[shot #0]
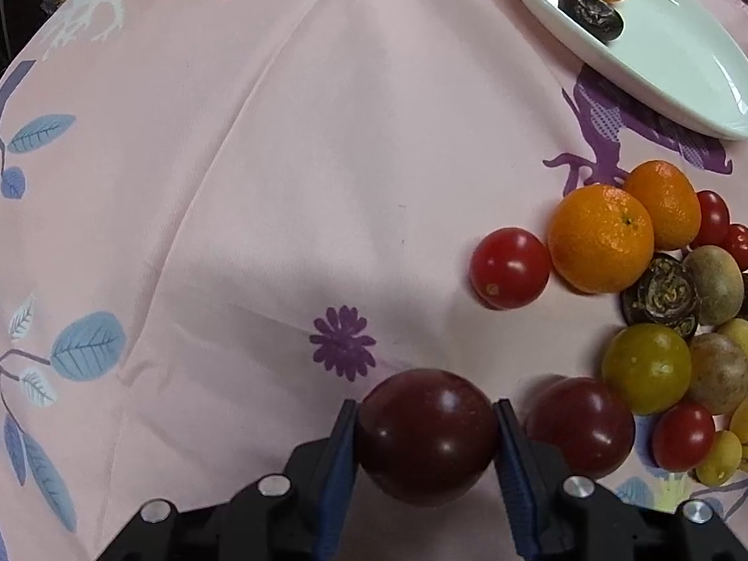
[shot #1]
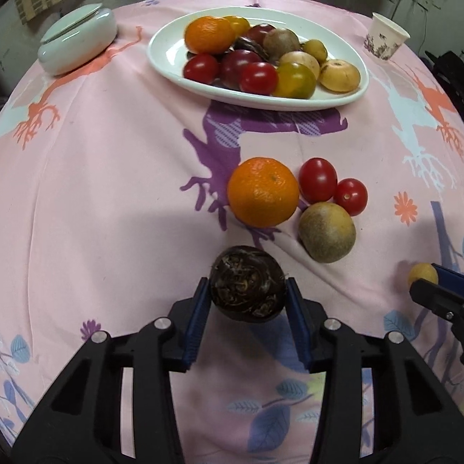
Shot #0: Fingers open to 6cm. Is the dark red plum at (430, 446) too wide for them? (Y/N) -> N
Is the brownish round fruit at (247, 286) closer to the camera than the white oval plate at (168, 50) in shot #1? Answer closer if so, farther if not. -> closer
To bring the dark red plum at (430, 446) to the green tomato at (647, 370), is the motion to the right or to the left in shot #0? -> right
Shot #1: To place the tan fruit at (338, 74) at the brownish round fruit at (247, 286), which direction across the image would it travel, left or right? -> left
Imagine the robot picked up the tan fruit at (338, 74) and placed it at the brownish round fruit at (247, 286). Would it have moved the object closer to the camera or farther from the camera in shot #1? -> closer
